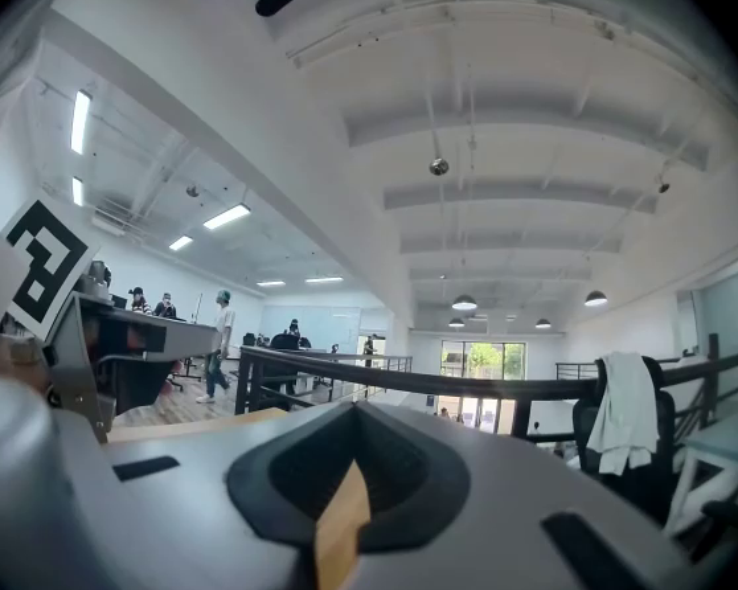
Looking through the camera, the surface at (285,269) is about 578 cm away.
Relative to the camera, the surface at (452,212) sits at a depth of 344 cm.
The surface at (314,295) sits 560 cm from the camera.
Between the surface at (357,217) and the surface at (443,220), the one that lies farther from the camera is the surface at (443,220).
Of the surface at (224,240) and the surface at (229,147), the more remote from the camera is the surface at (224,240).
